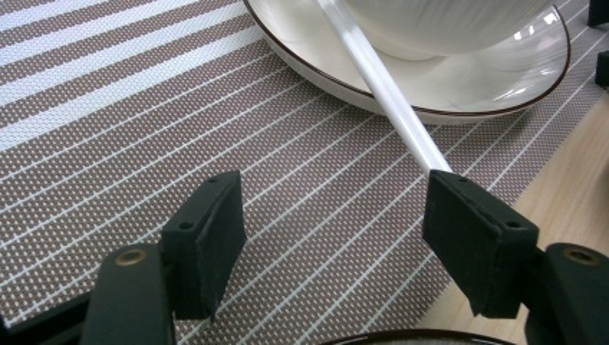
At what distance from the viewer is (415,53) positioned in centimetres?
16.0

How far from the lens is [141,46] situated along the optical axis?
0.159m

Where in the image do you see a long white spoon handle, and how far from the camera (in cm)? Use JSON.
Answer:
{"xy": [388, 89], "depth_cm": 11.0}

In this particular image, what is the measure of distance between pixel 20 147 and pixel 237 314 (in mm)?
109

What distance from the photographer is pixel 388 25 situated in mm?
128

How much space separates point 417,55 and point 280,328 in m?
0.145

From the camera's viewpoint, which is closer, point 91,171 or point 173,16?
point 91,171

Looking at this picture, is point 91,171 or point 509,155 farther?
point 509,155

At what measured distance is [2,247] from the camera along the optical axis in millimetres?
105

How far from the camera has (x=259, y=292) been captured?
11.1cm

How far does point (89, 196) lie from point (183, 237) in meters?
0.078

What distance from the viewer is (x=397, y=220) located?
13.3 cm

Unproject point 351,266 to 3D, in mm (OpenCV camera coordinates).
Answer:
(18, 36, 120)

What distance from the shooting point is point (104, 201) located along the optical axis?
118mm

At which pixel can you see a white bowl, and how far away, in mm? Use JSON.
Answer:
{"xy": [433, 22], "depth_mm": 120}

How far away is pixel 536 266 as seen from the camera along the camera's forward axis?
0.212 ft

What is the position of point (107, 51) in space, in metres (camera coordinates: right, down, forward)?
(-0.099, -0.060, 0.154)

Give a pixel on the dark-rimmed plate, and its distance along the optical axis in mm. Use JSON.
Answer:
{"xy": [466, 81], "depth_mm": 171}

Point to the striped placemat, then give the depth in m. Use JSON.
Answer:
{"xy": [108, 108], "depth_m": 0.138}

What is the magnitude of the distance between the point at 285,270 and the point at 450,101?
11.9 cm
